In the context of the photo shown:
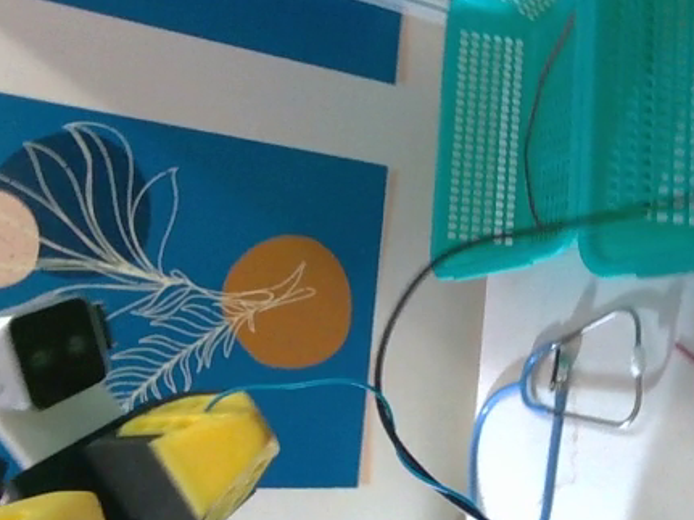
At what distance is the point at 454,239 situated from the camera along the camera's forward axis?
714mm

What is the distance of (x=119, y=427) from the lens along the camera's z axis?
10.87 inches

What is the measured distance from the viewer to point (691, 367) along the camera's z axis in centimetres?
46.7

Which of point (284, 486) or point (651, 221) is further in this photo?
point (284, 486)

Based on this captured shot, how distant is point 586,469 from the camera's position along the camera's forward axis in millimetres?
565

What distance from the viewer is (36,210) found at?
0.709 metres

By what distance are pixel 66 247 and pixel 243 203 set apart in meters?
0.197

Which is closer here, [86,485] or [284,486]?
[86,485]

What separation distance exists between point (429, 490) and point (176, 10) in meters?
0.667

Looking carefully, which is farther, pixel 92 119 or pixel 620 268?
pixel 92 119

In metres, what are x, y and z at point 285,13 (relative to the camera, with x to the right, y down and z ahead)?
(-0.073, -0.302, 0.805)

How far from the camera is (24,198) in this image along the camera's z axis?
70.7cm

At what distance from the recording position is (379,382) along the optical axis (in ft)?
2.643

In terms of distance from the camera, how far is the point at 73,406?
0.282m

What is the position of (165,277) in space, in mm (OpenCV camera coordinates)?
(-205, 21, 740)

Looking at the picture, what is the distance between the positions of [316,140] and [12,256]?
0.362m

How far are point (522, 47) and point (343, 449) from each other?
53.7 centimetres

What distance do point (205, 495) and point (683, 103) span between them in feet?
1.491

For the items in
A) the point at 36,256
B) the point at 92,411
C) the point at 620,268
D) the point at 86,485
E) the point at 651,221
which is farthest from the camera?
the point at 36,256

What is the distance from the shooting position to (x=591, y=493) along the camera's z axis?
1.822 ft

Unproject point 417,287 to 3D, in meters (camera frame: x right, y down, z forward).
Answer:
(0.094, 0.036, 0.828)

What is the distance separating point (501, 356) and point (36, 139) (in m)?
0.569

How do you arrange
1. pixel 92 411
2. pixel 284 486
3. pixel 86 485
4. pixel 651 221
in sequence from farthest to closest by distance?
pixel 284 486, pixel 651 221, pixel 92 411, pixel 86 485
